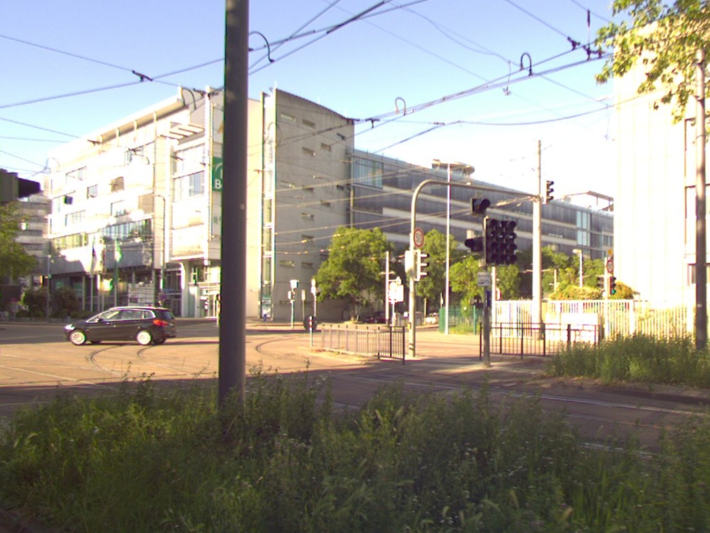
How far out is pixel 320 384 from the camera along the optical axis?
13.4 meters

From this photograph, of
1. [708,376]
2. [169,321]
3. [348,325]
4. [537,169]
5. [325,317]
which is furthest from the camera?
[325,317]

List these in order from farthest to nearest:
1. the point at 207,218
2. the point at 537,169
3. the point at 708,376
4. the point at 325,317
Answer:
the point at 325,317 → the point at 207,218 → the point at 537,169 → the point at 708,376

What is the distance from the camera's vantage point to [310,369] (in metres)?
5.06

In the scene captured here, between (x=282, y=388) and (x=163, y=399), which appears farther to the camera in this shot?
(x=282, y=388)

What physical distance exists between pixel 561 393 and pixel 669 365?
2485 millimetres

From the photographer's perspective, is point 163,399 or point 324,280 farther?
point 324,280

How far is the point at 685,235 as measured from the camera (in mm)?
43710

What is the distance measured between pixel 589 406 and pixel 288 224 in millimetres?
65846

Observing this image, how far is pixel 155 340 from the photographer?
1115 inches

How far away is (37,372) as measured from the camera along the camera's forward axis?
16.3m

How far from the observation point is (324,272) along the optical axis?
236 feet

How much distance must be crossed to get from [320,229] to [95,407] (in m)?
68.4

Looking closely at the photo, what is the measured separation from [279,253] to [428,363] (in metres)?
57.1

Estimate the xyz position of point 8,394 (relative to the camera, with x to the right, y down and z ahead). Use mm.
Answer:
(-6019, 2187, 12028)

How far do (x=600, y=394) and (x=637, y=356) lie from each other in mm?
2031

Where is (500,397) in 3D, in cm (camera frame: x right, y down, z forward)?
(251, 219, 1106)

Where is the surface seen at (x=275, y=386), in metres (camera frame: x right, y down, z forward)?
(-1.53, 2.28, 12.92)

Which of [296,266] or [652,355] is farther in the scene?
[296,266]

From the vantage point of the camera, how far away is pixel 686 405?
9696 millimetres

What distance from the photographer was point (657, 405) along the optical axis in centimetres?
981

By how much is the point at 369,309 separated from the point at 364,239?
8.52 metres

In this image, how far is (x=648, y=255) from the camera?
4554 centimetres
